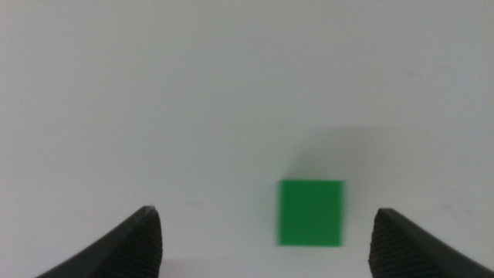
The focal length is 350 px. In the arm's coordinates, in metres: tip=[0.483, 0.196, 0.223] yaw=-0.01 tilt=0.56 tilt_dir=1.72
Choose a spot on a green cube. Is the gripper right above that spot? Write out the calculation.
Green cube: at (310, 212)
Going straight down, the gripper lands at: (276, 217)
Error right in the image ~ 0.028 m
Error up in the image ~ 0.004 m
Image right, in the arm's axes = (cos(yaw), sin(yaw)) = (cos(-0.01), sin(-0.01)) = (1.000, -0.010)
Image up, in the arm's axes = (-sin(yaw), cos(yaw)) = (0.010, 1.000)
Move = error right * image right + error up * image up = 0.028 * (1.000, -0.010) + 0.004 * (0.010, 1.000) = (0.028, 0.004) m
New position = tip + move = (0.483, 0.196) + (0.028, 0.004) = (0.511, 0.200) m
Distance to move = sqrt(0.028**2 + 0.004**2) = 0.028 m
Lined up (within 0.02 m)? 0.028 >= 0.02, so no
